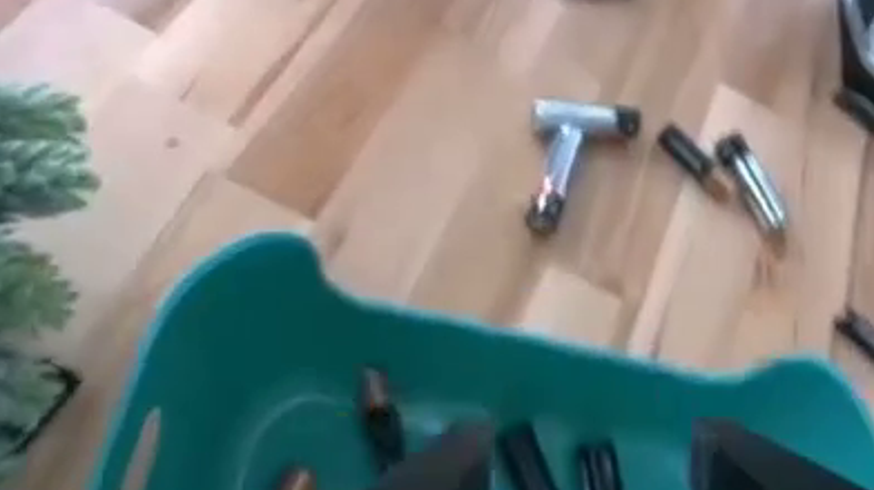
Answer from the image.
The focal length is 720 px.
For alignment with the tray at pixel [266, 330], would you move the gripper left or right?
left

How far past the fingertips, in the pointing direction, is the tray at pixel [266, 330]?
around 10.6cm

